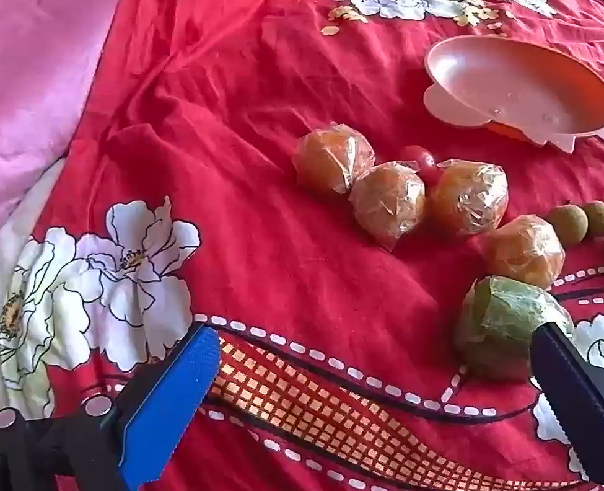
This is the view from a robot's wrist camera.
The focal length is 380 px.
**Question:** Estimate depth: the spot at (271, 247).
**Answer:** About 18.2 cm.

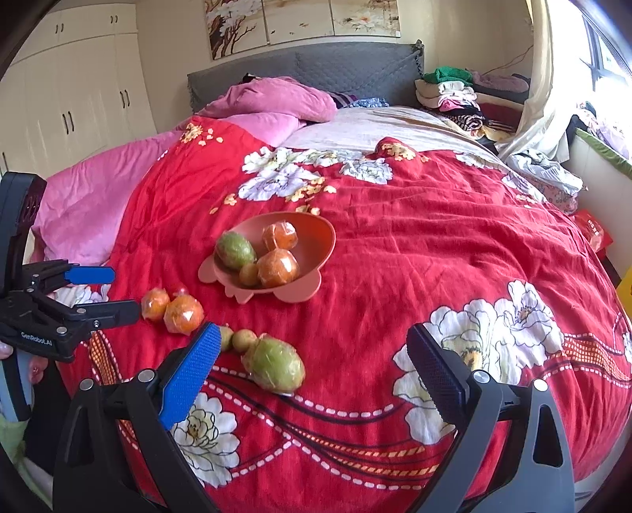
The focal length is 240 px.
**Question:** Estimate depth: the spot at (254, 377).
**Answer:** About 16.0 cm.

